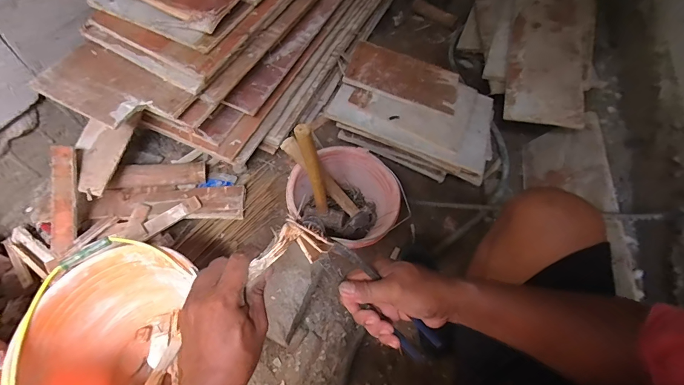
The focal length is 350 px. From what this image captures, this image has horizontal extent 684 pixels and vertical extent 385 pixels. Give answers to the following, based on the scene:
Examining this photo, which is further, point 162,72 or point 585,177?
point 585,177

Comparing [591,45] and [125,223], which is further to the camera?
[591,45]

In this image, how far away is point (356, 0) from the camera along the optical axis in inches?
46.93

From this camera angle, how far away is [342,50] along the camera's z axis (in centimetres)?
115.2

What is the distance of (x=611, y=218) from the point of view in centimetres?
74.0

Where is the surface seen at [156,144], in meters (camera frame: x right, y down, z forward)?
(-0.532, -0.136, 1.001)

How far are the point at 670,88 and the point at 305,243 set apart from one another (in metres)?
0.954

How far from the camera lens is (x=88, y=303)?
62.4cm

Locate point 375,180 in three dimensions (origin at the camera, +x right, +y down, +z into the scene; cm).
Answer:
(8.1, -2.9, 84.4)

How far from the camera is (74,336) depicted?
1.980 ft

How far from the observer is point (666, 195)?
2.441ft

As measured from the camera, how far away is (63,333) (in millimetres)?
577

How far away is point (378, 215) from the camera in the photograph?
85.2 centimetres

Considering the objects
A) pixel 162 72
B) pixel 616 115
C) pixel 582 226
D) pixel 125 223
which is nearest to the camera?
pixel 582 226

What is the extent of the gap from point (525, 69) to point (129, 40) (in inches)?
42.11

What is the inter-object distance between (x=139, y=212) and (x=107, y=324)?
0.896ft

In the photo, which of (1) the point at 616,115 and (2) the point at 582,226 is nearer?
(2) the point at 582,226

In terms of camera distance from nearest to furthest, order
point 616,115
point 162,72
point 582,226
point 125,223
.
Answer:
point 582,226
point 162,72
point 125,223
point 616,115

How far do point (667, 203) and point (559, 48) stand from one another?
0.575 m

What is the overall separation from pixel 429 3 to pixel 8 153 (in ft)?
4.985

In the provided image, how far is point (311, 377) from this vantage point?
0.711 meters

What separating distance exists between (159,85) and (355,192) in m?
0.500

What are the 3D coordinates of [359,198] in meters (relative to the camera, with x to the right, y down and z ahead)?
(0.046, 0.016, 0.896)
